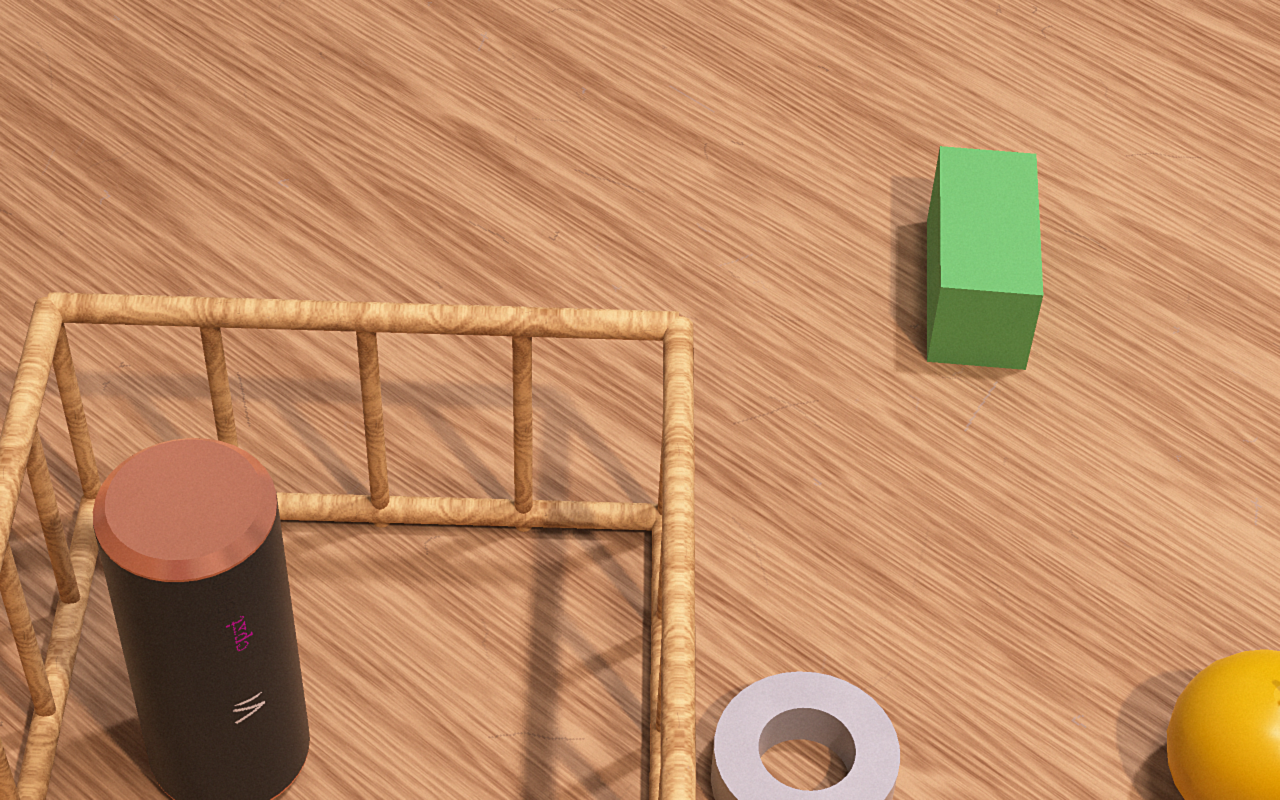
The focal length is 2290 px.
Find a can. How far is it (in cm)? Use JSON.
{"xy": [205, 618], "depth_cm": 66.4}
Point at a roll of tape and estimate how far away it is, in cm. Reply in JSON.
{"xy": [804, 718], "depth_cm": 76.4}
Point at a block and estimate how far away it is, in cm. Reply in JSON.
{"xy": [983, 258], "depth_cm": 87.1}
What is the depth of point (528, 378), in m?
0.768
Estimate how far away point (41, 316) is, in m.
0.739
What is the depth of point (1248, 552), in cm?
83.3
